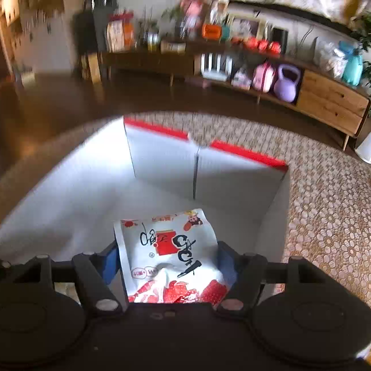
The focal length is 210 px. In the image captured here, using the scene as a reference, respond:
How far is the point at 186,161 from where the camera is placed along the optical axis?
0.249m

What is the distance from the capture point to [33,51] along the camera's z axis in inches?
94.77

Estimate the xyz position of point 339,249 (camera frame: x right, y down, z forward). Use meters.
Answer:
(0.220, 0.087, 0.233)

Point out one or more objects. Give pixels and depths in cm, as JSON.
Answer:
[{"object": "white-and-red snack bag", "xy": [172, 251], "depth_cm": 11.4}]

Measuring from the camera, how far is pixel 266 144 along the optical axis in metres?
0.386

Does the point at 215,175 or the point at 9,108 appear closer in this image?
the point at 215,175

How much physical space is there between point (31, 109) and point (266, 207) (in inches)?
95.81

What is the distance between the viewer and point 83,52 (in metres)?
1.911

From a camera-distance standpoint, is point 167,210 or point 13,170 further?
point 13,170

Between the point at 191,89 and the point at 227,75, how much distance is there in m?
0.350

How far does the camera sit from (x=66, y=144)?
0.382 meters

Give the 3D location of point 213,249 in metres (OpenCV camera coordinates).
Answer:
(0.017, 0.036, 0.118)

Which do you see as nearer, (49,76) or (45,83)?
(45,83)

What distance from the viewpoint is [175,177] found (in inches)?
10.96

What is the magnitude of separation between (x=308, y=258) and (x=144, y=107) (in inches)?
60.05

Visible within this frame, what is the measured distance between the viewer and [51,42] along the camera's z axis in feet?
6.766

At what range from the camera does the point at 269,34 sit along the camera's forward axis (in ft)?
4.004

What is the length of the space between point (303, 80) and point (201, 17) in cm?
97.9
